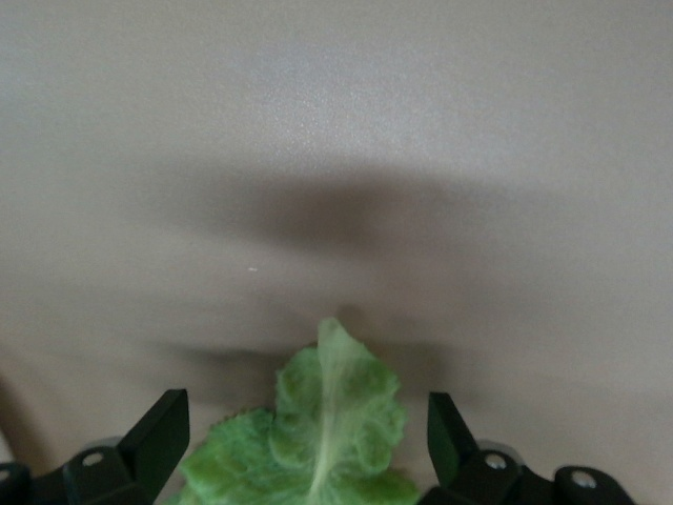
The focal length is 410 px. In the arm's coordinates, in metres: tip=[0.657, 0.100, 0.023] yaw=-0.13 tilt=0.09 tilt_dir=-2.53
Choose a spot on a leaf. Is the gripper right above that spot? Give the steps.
Leaf: at (332, 437)
Where the gripper would land: (317, 379)
Gap right in the image ≈ 0.007 m
Gap up in the image ≈ -0.027 m
Image right, in the arm's axes = (cos(yaw), sin(yaw)) = (cos(-0.13), sin(-0.13)) = (0.992, -0.130)
Image up, in the arm's axes = (-sin(yaw), cos(yaw)) = (0.130, 0.992)
Move = gap right × image right + gap up × image up = 0.007 × (0.992, -0.130) + (-0.027) × (0.130, 0.992) = (0.003, -0.028) m
New position = tip + move = (0.657, 0.100) + (0.003, -0.028) = (0.660, 0.072) m
Distance to move = √(0.003² + (-0.028)²) = 0.028 m
Lined up (within 0.02 m)? 0.028 ≥ 0.02, so no
